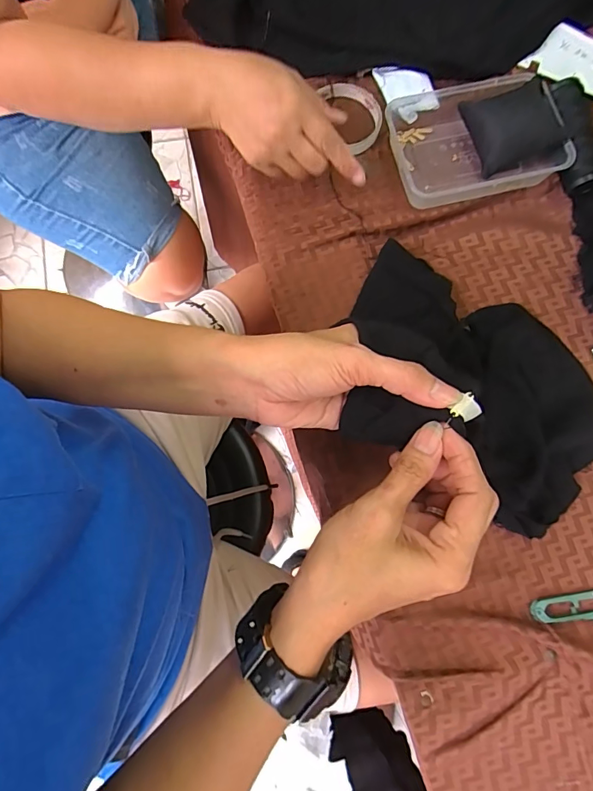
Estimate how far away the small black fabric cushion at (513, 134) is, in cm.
45.1
